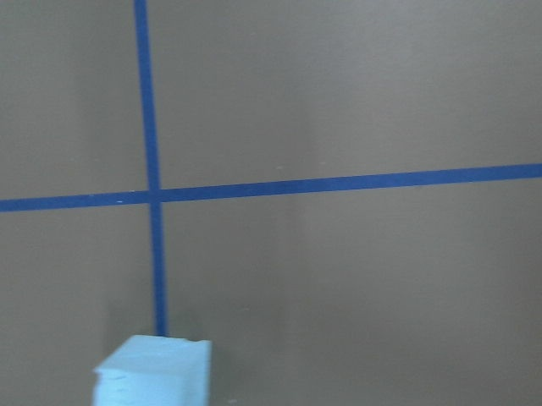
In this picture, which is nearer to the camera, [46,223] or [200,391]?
[200,391]

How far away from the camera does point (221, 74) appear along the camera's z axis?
293mm

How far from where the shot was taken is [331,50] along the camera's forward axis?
0.284m

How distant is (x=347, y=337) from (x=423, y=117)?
0.172 metres

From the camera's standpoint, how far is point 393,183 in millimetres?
285

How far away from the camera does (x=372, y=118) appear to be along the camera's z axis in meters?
0.284

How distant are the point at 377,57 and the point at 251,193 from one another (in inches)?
5.28

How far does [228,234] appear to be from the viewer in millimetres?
299

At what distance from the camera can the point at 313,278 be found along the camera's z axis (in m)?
0.294

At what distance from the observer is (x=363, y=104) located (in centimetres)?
28.4

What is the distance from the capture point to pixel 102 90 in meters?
0.302

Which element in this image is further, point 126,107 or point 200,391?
point 126,107

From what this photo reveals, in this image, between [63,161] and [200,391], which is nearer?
[200,391]

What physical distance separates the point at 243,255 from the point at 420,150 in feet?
0.497

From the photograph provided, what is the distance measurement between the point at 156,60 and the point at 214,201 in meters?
0.116

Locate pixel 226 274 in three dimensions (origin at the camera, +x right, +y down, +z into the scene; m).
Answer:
(-0.034, 0.056, 0.300)

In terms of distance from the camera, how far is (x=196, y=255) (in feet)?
0.991

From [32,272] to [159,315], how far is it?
0.111 metres

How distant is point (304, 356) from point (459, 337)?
115 millimetres

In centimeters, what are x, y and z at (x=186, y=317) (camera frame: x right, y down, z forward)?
(-6.6, 9.1, 30.5)

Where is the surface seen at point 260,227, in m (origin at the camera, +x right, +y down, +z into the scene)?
(-0.008, 0.019, 0.296)
